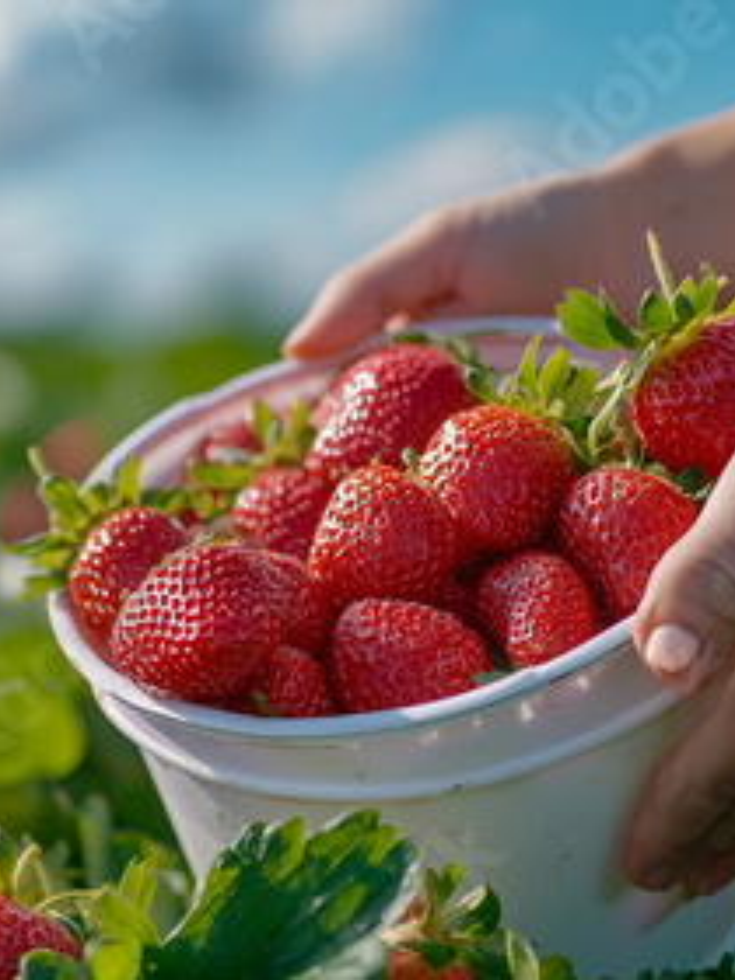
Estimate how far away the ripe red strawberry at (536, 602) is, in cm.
75.5
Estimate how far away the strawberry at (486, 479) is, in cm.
77.9
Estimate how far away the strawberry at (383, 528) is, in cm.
78.1
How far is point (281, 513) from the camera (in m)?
0.827
